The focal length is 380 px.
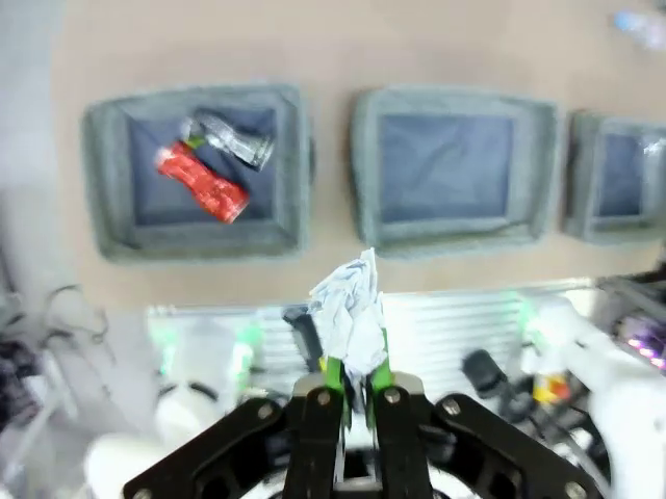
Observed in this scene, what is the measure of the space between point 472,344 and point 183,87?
2.580 feet

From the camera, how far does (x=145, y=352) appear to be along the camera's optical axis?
1.553 meters

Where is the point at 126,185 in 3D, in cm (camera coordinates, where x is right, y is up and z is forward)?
(-30.0, 9.9, 47.5)

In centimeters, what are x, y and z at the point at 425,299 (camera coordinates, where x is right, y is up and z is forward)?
(18.6, -9.4, 77.2)

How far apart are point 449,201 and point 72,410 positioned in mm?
2221

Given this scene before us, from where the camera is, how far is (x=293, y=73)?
45.8 centimetres

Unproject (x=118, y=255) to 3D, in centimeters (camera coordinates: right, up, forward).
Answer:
(-30.3, 0.0, 46.5)

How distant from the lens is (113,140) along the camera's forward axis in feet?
1.458

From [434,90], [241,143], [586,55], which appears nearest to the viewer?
[434,90]

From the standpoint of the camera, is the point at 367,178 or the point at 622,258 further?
the point at 622,258

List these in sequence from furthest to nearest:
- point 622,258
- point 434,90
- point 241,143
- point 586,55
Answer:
point 622,258
point 586,55
point 241,143
point 434,90

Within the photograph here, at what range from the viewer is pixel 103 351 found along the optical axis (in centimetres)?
153.3

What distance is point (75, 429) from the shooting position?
169.6 centimetres

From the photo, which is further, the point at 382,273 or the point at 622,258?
the point at 622,258

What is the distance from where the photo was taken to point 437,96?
467 millimetres

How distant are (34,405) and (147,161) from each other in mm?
2081

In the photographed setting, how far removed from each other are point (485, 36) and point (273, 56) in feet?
1.012

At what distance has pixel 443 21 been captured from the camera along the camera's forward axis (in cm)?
44.8

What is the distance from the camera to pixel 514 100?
45.3 centimetres

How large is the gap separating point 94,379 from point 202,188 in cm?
172.5

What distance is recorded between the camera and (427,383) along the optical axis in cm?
86.0

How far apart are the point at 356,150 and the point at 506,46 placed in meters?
0.295

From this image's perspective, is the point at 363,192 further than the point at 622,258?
No
